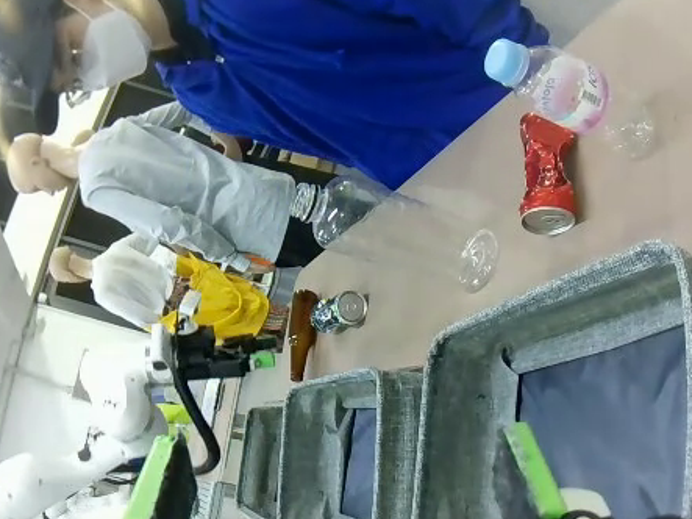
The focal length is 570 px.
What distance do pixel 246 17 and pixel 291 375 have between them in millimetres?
693

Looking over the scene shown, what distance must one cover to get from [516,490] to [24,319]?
5.85 m

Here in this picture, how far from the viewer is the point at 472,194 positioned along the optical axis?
713 millimetres

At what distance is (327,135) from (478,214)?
0.29m

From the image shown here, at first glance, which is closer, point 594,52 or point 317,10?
point 594,52

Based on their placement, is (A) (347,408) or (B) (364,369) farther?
(A) (347,408)

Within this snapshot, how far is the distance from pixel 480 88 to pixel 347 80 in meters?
0.19

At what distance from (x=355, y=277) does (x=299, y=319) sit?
7.49 inches

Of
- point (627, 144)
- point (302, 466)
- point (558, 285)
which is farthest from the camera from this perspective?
point (302, 466)

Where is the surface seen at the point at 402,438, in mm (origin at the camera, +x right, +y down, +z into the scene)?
(60, 187, 573)

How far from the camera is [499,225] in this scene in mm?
640

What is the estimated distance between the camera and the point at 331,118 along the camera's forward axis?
0.83m

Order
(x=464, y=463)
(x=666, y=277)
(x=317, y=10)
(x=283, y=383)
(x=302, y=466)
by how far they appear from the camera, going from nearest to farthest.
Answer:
(x=666, y=277) → (x=464, y=463) → (x=317, y=10) → (x=302, y=466) → (x=283, y=383)

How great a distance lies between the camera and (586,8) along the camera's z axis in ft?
5.99

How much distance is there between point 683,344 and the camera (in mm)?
349

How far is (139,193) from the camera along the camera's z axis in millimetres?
1406

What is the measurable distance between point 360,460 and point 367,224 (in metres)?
0.37

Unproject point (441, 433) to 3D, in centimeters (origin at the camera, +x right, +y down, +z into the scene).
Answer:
(8.9, 16.0, 50.5)

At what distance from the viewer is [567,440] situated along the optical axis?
43.2cm

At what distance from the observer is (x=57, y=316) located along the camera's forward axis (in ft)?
17.17

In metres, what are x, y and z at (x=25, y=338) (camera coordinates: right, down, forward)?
(-3.177, 0.749, 4.988)

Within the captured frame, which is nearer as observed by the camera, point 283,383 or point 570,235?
point 570,235

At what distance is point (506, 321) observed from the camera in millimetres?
465
